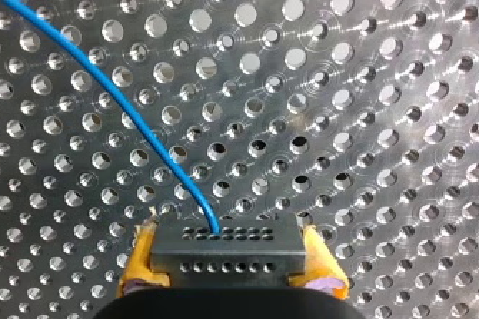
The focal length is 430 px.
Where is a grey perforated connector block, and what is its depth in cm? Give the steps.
Location: (246, 256)
Opposite edges: (152, 251), (305, 251)
Size in the image = 305 - 152 = 153 px
True size: about 4.1 cm
Distance from the camera = focal length * true size / size in the image = 430 * 4.1 / 153 = 11.5 cm
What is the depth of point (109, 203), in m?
0.230
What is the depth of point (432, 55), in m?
0.185
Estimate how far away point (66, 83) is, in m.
0.206
